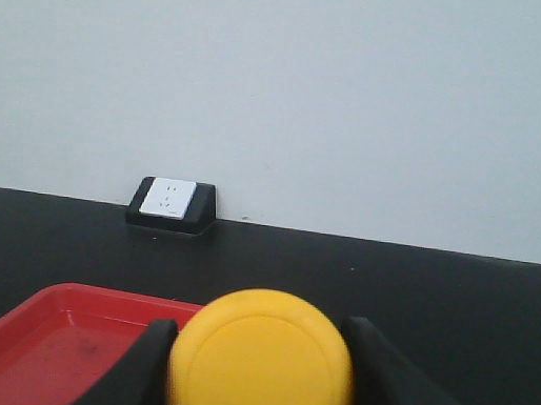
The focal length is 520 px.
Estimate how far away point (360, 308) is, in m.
0.718
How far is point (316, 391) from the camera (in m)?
0.104
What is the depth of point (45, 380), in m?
0.559
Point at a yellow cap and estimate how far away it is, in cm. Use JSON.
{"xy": [260, 380], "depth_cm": 10.4}
